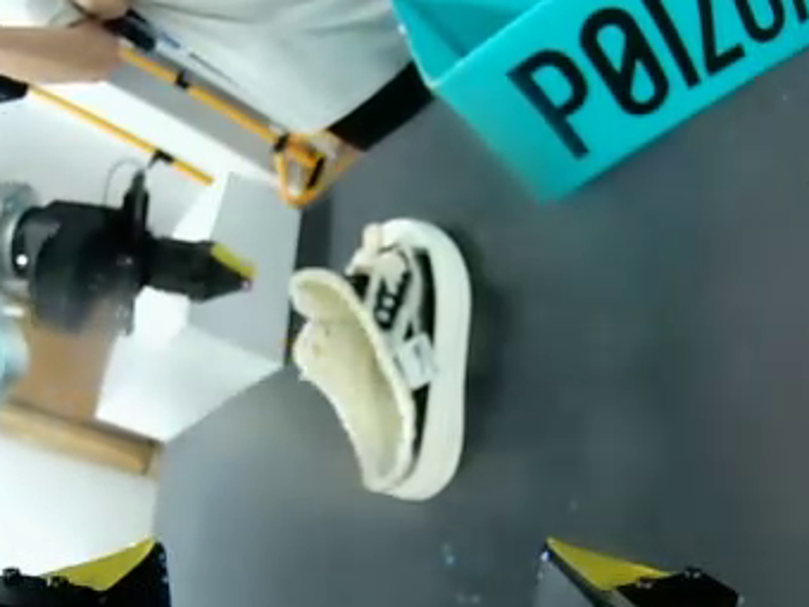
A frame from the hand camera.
estimated width of the shoe (mm)	144
depth reading for the shoebox (mm)	221
viewer distance to the shoe (mm)	366
